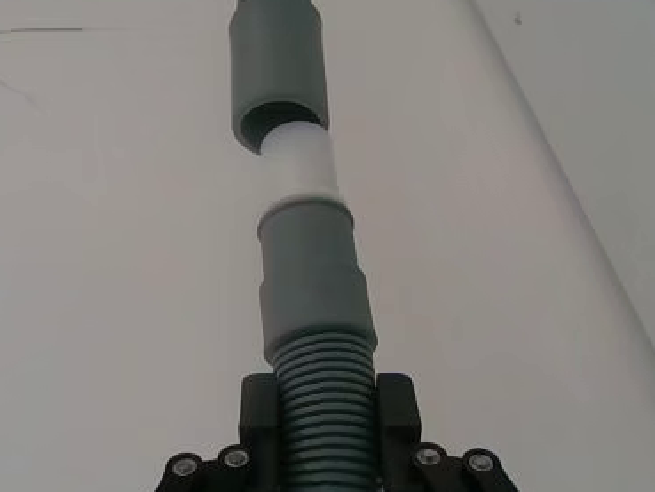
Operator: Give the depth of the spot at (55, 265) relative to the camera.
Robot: 42.0cm or so.
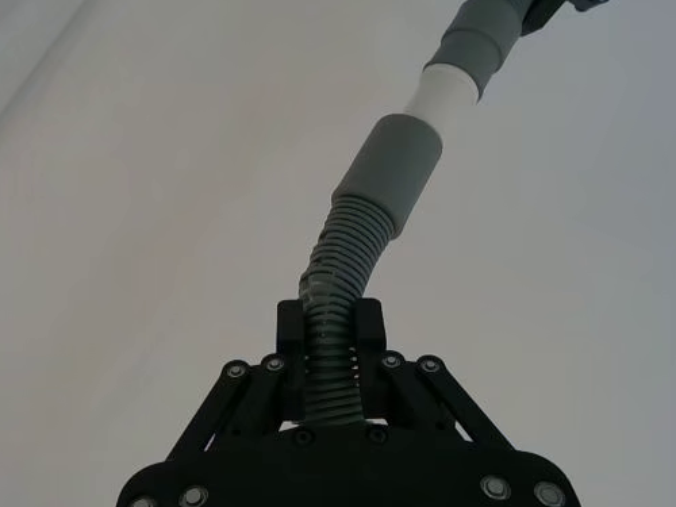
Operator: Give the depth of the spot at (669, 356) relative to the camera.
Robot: 45.3cm or so.
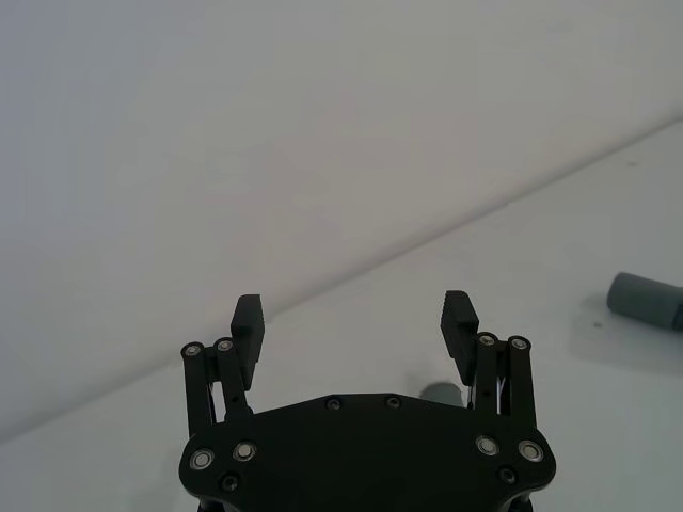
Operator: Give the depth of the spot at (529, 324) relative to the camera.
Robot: 30.5cm or so.
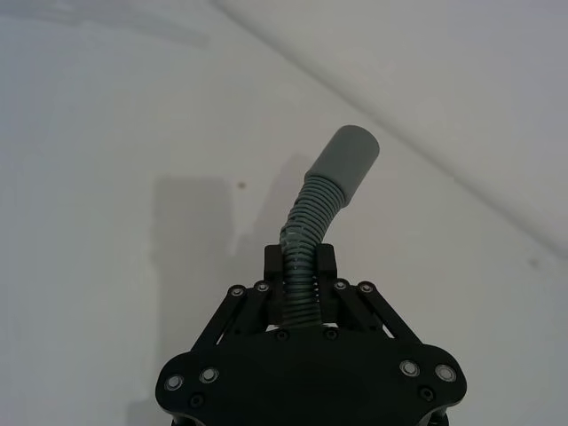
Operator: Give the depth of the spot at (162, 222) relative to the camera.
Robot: 21.0cm or so.
